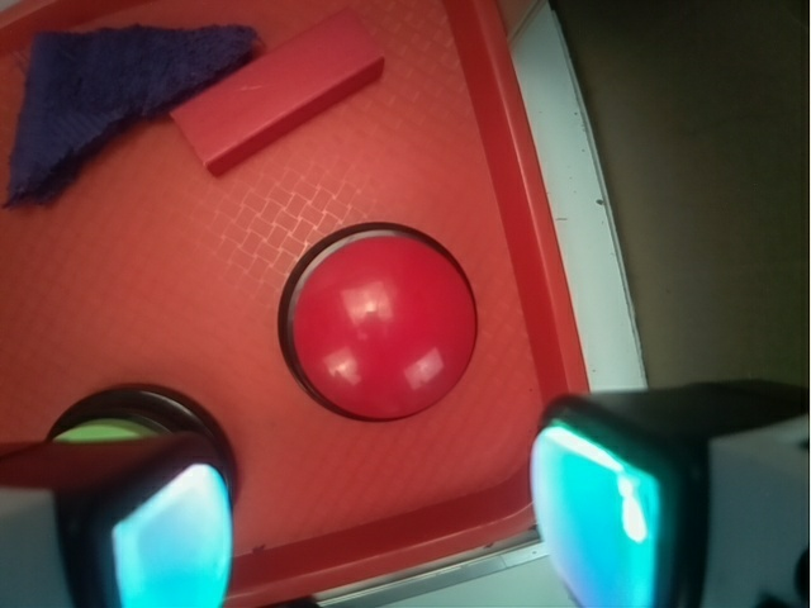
Find the true width of the red button. (Unit: millimetres) A rough figure will do.
Best guess: 73 mm.
Please report the distance between the lens and the red button. (Unit: millimetres) A rough figure will do.
Roughly 154 mm from the viewpoint.
